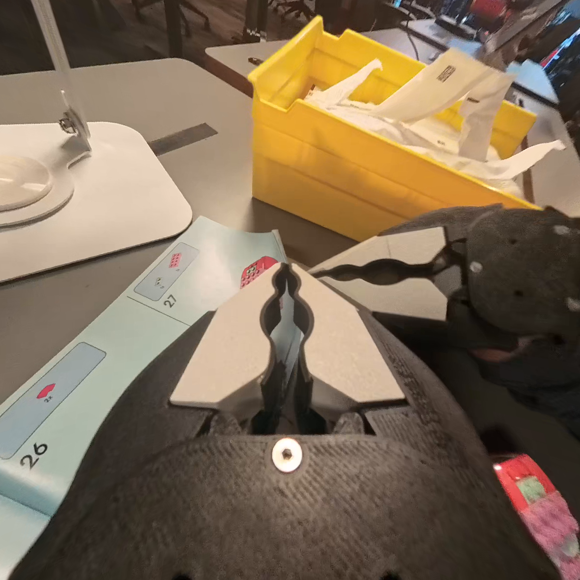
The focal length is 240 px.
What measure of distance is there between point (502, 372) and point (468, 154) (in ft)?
0.696

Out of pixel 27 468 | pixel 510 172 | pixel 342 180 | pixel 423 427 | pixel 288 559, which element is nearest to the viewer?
pixel 288 559

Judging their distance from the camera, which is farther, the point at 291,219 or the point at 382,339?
the point at 291,219

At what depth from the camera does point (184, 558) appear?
0.038m

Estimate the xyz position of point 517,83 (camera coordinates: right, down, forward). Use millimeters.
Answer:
(982, -893, 1051)

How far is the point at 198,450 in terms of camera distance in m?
0.051

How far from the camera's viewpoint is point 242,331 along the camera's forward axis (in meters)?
0.086

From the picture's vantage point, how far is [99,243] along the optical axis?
176 mm

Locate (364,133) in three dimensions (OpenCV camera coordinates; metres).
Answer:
(0.051, -0.108, 0.168)

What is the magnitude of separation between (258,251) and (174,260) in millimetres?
69

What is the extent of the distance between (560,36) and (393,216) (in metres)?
4.162

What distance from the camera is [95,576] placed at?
3.6 cm

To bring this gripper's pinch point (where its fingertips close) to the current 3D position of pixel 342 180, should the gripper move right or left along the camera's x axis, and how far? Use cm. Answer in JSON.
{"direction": "right", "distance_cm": 4.4}

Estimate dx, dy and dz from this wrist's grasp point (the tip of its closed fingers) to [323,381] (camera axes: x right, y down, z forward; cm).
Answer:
(0.9, 4.1, -8.3)

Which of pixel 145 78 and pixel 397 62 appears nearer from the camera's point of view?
pixel 397 62

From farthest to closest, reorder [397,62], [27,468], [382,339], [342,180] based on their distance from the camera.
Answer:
1. [397,62]
2. [342,180]
3. [27,468]
4. [382,339]

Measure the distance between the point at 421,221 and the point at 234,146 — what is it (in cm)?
24.1

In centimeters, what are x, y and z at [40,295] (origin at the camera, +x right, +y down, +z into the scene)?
(-15.5, 0.4, 15.1)

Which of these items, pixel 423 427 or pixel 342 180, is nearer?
pixel 423 427

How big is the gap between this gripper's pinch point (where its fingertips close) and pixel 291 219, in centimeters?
11.4

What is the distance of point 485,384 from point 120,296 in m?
0.293

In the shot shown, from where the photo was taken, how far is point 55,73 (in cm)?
27.7

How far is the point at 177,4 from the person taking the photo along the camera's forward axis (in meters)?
1.570

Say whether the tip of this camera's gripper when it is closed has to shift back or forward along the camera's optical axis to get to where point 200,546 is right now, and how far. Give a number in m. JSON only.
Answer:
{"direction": "back", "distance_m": 0.113}

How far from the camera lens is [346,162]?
0.190 meters

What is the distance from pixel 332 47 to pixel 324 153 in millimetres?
204

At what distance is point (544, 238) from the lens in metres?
0.129
